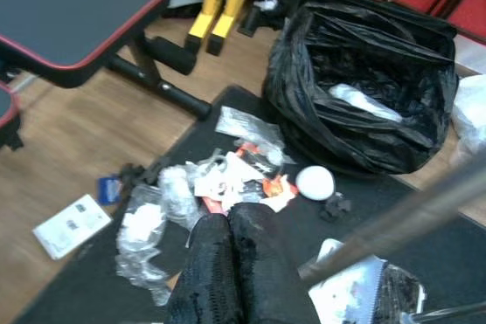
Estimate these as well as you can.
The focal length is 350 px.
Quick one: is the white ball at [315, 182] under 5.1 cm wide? no
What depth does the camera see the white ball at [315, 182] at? 93.8 cm
